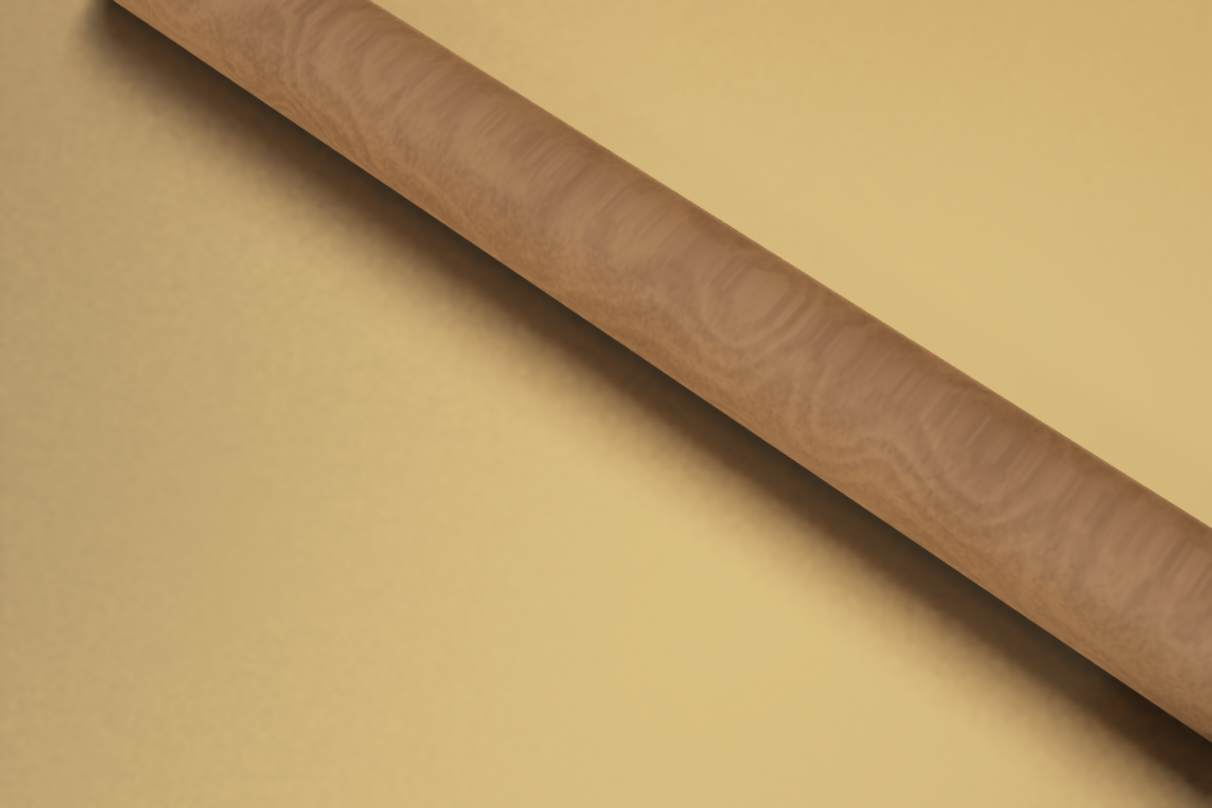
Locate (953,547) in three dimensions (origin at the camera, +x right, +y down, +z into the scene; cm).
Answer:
(5.0, 2.0, 22.8)

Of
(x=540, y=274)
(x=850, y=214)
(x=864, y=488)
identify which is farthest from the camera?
(x=850, y=214)

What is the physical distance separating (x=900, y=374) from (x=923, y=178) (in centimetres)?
6.3

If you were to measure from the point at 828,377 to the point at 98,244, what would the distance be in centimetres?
12.9

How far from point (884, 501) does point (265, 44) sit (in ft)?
0.421

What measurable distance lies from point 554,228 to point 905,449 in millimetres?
64

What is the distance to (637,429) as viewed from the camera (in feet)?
0.838

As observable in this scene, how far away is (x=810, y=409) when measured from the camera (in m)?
0.233

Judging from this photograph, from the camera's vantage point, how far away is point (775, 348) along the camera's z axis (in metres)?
0.235

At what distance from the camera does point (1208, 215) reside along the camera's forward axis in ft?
0.911

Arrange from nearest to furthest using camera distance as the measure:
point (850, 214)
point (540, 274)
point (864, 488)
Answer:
1. point (864, 488)
2. point (540, 274)
3. point (850, 214)

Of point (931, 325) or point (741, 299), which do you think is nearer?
point (741, 299)

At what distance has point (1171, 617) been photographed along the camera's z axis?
21.4 cm

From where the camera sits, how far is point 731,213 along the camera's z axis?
0.911 ft

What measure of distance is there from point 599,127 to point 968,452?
9.9 cm

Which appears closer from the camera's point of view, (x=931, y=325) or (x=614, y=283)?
(x=614, y=283)

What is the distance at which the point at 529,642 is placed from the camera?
237mm

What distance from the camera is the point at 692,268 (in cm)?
24.1

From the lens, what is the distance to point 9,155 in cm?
28.5

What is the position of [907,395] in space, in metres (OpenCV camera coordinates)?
(0.043, -0.001, 0.229)

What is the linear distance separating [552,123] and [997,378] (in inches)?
3.27

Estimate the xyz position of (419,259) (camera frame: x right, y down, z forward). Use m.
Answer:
(-0.032, -0.025, 0.273)
